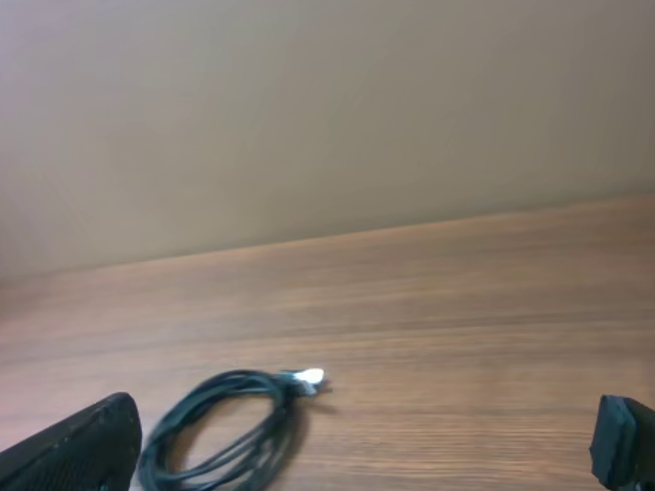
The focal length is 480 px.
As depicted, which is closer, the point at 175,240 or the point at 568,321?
the point at 568,321

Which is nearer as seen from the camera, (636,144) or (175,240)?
(636,144)

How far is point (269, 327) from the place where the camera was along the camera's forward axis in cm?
50.7

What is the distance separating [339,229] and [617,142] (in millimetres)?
372

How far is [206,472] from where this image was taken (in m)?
0.348

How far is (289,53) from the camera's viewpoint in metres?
0.593

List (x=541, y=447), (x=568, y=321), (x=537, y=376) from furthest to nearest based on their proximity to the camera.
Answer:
(x=568, y=321)
(x=537, y=376)
(x=541, y=447)

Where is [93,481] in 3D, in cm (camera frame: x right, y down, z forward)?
(-3.9, 4.0, 8.5)

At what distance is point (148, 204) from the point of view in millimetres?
761

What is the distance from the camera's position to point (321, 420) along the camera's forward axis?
36.5 centimetres

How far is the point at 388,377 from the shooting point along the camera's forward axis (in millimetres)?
384

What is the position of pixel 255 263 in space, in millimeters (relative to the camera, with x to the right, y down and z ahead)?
(-96, 25, 665)

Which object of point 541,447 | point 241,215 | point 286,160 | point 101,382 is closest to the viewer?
point 541,447

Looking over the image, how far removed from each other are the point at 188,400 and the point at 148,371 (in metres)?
0.107

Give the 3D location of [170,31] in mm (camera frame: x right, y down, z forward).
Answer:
(-196, -270, 623)

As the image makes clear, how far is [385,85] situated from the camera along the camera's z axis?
576mm

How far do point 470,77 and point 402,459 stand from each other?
1.398ft

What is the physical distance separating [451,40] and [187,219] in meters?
0.460

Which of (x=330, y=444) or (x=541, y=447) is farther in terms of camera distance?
(x=330, y=444)

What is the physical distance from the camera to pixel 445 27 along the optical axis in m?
0.527

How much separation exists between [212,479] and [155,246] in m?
0.513

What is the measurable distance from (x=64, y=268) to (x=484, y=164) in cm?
72.4

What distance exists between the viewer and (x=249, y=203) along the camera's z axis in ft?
2.325
